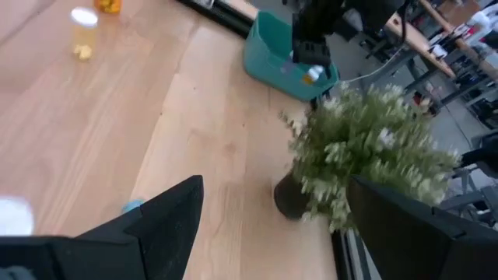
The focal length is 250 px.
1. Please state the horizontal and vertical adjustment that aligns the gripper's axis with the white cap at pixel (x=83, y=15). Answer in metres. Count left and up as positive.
(+0.21, +0.09)
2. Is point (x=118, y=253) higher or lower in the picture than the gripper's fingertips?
lower
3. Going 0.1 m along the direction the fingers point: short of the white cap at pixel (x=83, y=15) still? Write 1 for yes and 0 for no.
1
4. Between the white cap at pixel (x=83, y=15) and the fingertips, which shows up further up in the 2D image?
the white cap at pixel (x=83, y=15)
